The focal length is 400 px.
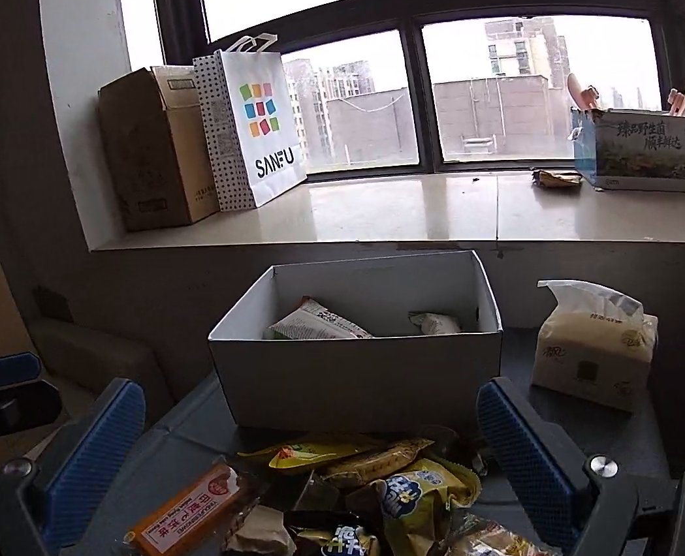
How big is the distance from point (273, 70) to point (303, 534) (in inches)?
43.48

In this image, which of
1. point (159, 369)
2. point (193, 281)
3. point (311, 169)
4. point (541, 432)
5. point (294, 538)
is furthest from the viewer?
point (311, 169)

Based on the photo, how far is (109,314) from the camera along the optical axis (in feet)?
3.095

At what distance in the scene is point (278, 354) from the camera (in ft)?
1.252

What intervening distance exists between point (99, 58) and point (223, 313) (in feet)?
2.580

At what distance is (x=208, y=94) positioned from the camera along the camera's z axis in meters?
0.856

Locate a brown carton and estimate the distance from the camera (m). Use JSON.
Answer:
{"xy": [153, 154], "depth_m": 0.847}

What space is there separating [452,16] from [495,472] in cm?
101.1

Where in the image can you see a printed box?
[646, 151]

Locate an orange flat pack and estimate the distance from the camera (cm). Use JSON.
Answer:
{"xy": [189, 516], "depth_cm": 30.3}

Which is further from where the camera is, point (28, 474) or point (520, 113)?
point (520, 113)

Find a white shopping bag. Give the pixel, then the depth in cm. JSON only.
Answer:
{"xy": [257, 129], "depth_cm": 96.1}

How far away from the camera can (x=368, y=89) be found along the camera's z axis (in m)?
1.048

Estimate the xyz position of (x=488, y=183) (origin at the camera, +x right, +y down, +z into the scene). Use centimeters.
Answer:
(32.8, -20.7, 83.6)

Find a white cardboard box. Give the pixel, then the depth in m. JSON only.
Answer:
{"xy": [353, 376], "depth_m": 0.376}

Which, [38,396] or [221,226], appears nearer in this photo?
[38,396]

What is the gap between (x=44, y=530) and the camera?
0.164 feet

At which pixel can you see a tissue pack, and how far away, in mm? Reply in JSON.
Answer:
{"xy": [595, 344], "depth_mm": 354}

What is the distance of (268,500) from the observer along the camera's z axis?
0.334 meters

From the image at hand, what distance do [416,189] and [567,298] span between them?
1.746 feet

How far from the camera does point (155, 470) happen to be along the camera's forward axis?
1.229ft

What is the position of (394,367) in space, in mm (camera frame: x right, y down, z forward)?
(48, 82, 363)

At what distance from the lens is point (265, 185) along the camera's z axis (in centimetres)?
98.3
